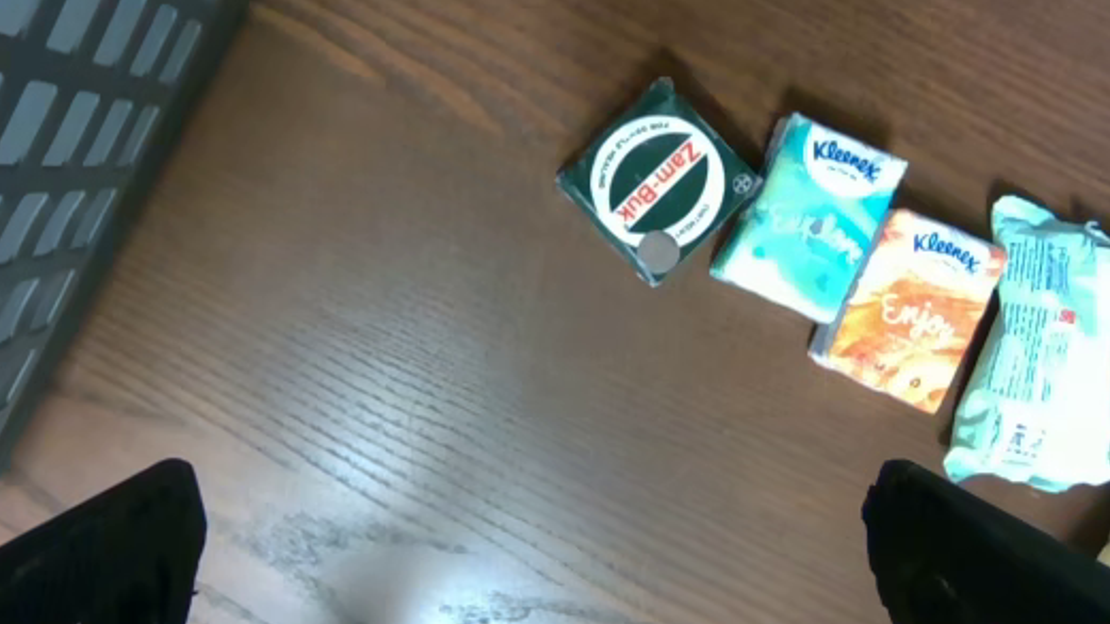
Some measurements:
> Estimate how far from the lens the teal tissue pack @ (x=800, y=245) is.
around 28.0 cm
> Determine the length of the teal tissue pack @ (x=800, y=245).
around 7.2 cm
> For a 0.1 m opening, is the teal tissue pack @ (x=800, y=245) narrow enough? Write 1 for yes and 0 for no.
1
